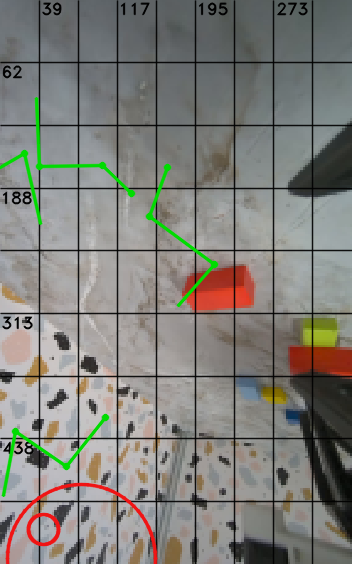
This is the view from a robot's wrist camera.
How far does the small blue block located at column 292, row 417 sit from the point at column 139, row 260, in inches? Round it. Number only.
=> 17
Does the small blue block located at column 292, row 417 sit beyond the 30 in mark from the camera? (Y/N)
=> N
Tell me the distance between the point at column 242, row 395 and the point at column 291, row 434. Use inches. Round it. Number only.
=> 8
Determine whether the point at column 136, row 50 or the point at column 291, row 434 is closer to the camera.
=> point at column 136, row 50
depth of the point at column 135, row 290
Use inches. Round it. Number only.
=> 12
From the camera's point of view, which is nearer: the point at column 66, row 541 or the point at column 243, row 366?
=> point at column 243, row 366
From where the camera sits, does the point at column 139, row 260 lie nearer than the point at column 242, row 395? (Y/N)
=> Y
